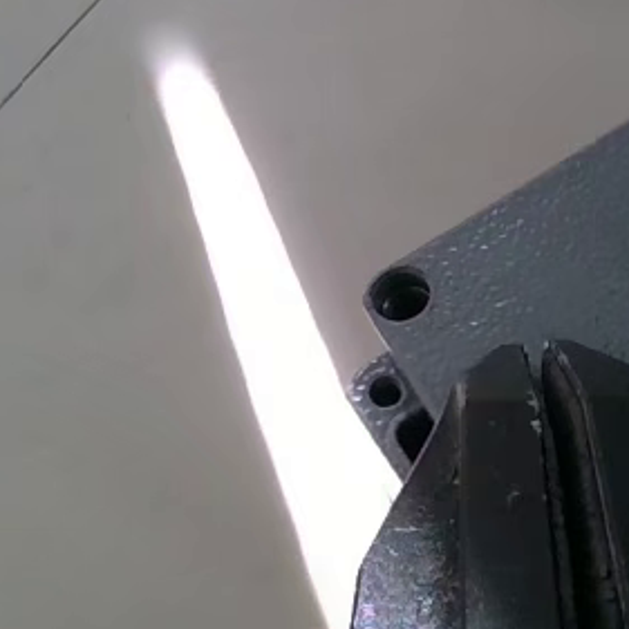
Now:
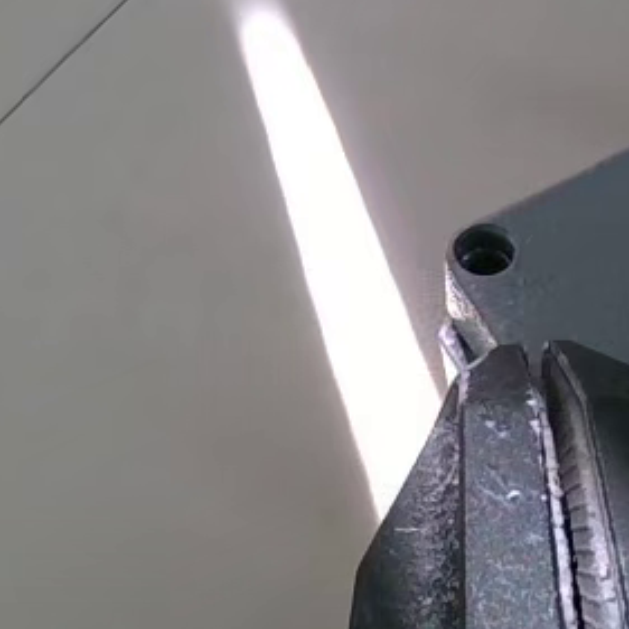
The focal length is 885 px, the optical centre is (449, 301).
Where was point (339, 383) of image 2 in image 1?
[265, 435]
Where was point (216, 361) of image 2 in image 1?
[142, 420]
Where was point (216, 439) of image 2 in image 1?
[143, 500]
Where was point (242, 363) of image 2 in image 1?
[168, 421]
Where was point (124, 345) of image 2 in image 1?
[50, 410]
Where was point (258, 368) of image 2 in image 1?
[184, 424]
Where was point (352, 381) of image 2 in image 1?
[278, 432]
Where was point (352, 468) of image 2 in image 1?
[280, 521]
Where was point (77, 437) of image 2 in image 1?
[5, 507]
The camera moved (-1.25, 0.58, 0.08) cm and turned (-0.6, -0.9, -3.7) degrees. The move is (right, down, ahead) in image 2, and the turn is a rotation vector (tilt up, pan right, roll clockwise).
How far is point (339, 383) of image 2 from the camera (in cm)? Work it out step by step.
In image 1: (265, 435)
Lens distortion: small
Corrected for the turn = (265, 435) rotated by (0.6, 0.9, 3.7) degrees = (272, 413)
Shift in x = 272 - 339 = -67 px
Pixels from centre = 272 - 449 = -177 px
Depth = (focal length * move right - pixels from centre * move ahead) / shift = (885 * (-1.25) - (-177) * 0.08) / (-67) = (-1106.25 - (-14.16)) / (-67) = -1092.09 / (-67) = 16.3 cm
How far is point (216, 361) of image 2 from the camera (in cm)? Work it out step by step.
In image 1: (142, 420)
Lens distortion: small
Corrected for the turn = (142, 420) rotated by (0.6, 0.9, 3.7) degrees = (151, 391)
Shift in x = 151 - 216 = -65 px
Pixels from centre = 151 - 449 = -298 px
Depth = (focal length * move right - pixels from centre * move ahead) / shift = (885 * (-1.25) - (-298) * 0.08) / (-65) = (-1106.25 - (-23.84)) / (-65) = -1082.41 / (-65) = 16.7 cm
